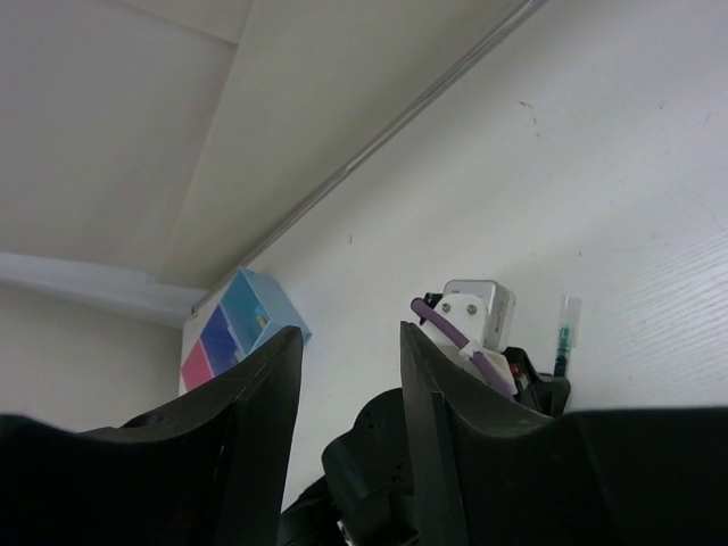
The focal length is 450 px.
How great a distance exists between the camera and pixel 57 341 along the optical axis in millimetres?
886

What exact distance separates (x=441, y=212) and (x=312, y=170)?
0.992 feet

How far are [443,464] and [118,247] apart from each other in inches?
37.94

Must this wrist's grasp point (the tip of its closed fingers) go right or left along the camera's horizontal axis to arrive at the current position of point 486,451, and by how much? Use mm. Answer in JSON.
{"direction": "right", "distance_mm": 17}

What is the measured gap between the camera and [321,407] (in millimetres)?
606

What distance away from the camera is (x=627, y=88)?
435 mm

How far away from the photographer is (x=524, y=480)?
4.1cm

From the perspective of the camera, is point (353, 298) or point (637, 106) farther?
point (353, 298)

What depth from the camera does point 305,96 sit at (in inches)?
25.48

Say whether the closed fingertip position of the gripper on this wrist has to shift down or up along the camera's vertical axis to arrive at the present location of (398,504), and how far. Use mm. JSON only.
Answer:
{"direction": "down", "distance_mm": 94}

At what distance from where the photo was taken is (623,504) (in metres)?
0.029

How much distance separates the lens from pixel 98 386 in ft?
2.935

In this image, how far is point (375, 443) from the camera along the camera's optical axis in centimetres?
23.2

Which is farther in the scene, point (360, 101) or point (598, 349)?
point (360, 101)

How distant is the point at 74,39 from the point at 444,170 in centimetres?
47.7

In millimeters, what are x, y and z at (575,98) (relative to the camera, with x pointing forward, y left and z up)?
(473, -222, 189)

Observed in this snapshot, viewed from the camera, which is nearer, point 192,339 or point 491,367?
point 491,367

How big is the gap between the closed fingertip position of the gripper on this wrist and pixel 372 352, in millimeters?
428

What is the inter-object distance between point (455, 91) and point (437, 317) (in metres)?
0.444

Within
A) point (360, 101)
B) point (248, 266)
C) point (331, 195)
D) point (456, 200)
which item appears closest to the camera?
point (456, 200)

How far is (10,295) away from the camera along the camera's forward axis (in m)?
0.874

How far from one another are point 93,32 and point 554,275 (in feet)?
1.946

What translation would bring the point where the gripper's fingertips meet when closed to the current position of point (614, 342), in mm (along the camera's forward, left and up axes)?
(223, -213, -36)

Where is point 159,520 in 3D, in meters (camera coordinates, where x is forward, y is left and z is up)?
(0.055, 0.025, -0.030)

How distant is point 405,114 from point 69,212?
0.602 meters

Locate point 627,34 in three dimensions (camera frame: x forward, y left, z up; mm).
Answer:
(453, -266, 246)

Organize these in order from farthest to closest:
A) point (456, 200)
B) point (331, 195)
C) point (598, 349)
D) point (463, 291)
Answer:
point (331, 195)
point (456, 200)
point (598, 349)
point (463, 291)
